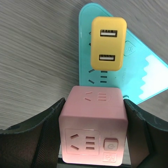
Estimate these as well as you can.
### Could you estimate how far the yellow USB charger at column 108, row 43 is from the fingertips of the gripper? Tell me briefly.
It's 62mm.

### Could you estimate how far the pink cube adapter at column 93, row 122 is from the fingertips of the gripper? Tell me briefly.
It's 36mm.

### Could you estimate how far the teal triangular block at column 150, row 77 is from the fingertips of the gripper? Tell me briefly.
It's 71mm.

